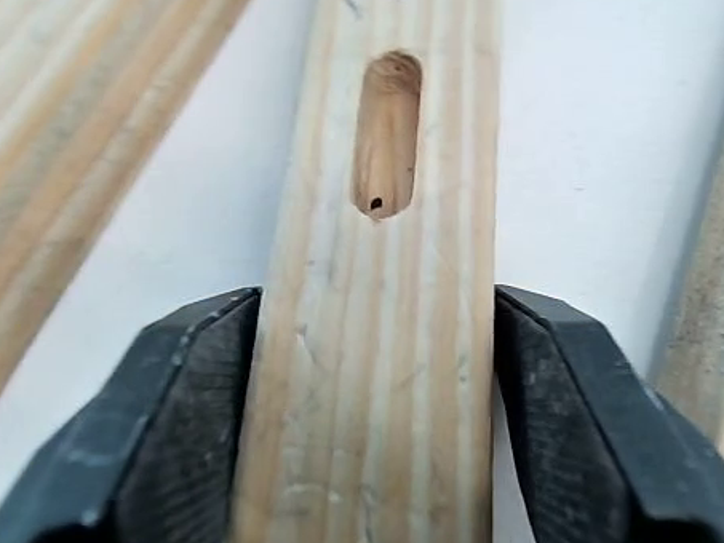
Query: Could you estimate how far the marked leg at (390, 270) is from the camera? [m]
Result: About 0.086 meters.
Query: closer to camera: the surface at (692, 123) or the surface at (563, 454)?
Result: Pretty sure it's the surface at (563, 454).
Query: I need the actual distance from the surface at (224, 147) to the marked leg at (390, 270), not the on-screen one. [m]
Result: 0.058 meters or so.
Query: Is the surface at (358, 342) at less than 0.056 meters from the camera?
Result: nope
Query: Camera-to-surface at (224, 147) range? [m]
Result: Close to 0.119 meters.
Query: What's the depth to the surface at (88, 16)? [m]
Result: The camera is 0.111 meters from the surface at (88, 16).
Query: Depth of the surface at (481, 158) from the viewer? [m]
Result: Its depth is about 0.093 meters.
